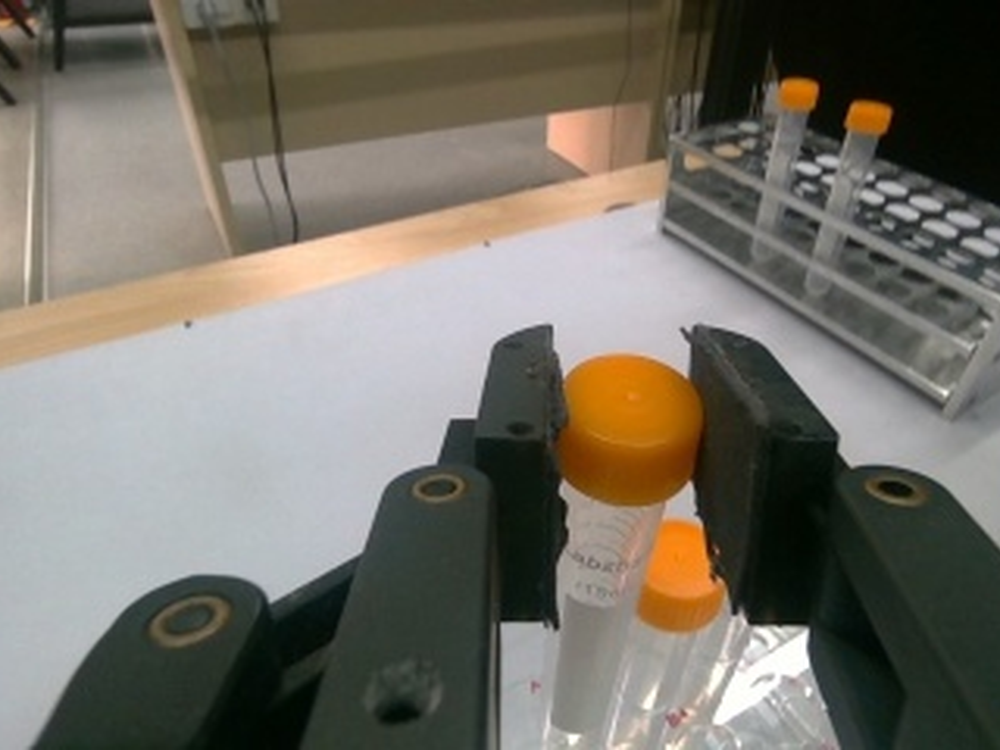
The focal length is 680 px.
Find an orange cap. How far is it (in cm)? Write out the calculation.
Pixel: (629, 439)
Endpoints: (570, 422), (697, 439)
Apparent span = √((697 − 570)² + (439 − 422)²) = 128 px
True span ≈ 1.8 cm
Depth = focal length × true span ÷ apparent span = 680 × 1.8 ÷ 128 = 9.6 cm
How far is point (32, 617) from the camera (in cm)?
25.1
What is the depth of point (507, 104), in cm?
168.0
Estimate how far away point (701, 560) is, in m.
0.135
